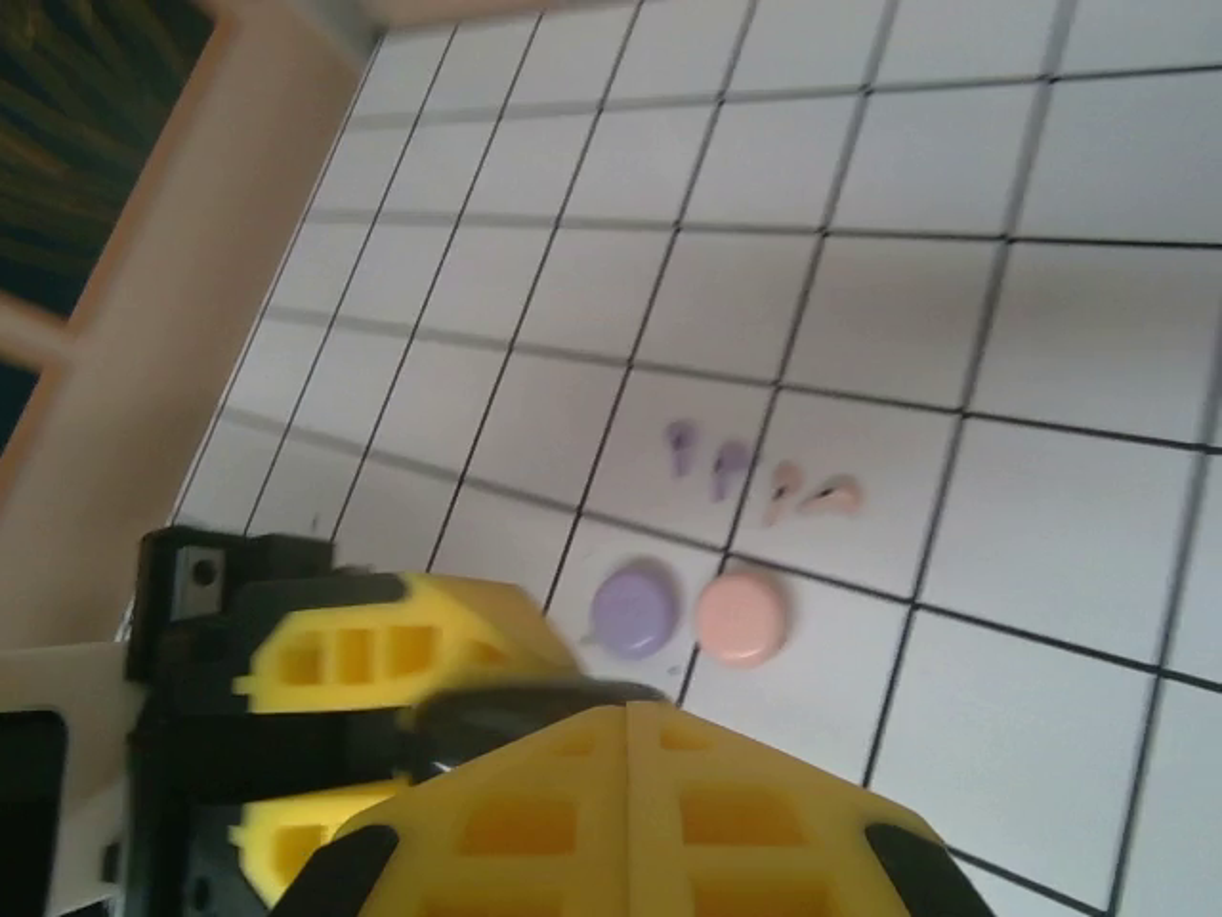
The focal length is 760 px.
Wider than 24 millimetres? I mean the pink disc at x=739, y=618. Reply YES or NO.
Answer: YES.
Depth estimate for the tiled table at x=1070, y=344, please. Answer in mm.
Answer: Roughly 367 millimetres.
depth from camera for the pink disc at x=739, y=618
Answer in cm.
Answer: Roughly 38.3 centimetres.
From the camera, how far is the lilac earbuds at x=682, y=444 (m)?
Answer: Roughly 0.449 metres.
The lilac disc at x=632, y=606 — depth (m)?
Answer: Roughly 0.412 metres.
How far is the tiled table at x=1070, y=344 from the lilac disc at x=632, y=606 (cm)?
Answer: Roughly 25.7 centimetres.
